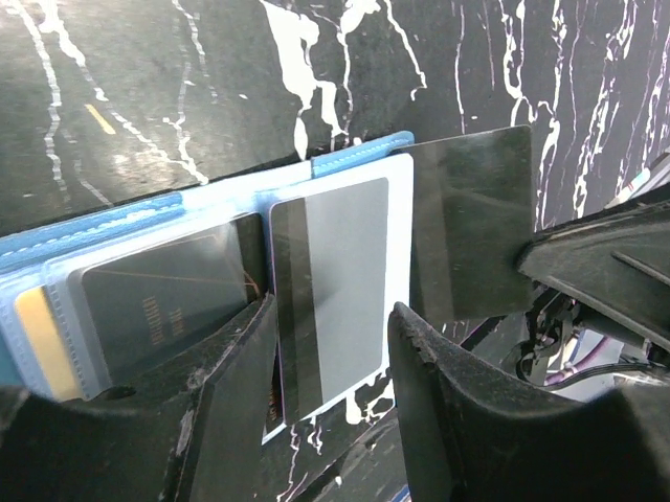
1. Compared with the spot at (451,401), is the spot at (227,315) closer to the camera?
no
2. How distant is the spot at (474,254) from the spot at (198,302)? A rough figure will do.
roughly 5 inches
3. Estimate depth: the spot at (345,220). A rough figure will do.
roughly 6 inches
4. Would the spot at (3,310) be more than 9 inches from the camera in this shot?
no
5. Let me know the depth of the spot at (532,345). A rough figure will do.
roughly 14 inches
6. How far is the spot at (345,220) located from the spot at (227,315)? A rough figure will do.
roughly 2 inches
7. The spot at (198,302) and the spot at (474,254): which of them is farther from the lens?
the spot at (474,254)
